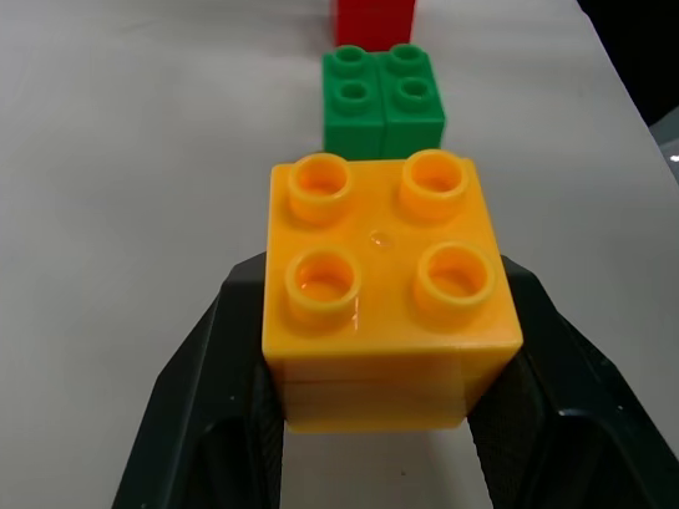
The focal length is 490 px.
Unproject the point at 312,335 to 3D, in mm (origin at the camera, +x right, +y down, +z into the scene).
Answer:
(-4, 11, 65)

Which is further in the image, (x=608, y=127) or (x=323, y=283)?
(x=608, y=127)

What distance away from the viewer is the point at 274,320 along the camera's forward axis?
0.07m

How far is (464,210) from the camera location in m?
0.07

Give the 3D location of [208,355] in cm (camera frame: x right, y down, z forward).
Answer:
(-1.7, 1.3, 6.4)

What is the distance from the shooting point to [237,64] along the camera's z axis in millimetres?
199

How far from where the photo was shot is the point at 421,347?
2.53 inches

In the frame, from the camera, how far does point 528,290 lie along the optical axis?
7.7cm

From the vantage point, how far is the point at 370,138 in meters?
0.14

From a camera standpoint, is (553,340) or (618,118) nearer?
(553,340)

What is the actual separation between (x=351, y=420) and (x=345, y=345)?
21mm

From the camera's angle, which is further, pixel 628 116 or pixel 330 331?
pixel 628 116

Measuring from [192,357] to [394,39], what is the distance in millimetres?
175

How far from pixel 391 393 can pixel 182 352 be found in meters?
0.03

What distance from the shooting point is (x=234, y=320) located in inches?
2.78

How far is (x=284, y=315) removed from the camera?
0.217ft

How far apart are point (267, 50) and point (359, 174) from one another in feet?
0.50

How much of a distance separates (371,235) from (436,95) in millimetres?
84

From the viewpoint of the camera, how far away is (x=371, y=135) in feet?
0.45

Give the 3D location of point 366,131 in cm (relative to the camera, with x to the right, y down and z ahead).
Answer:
(0.8, -3.4, 13.6)
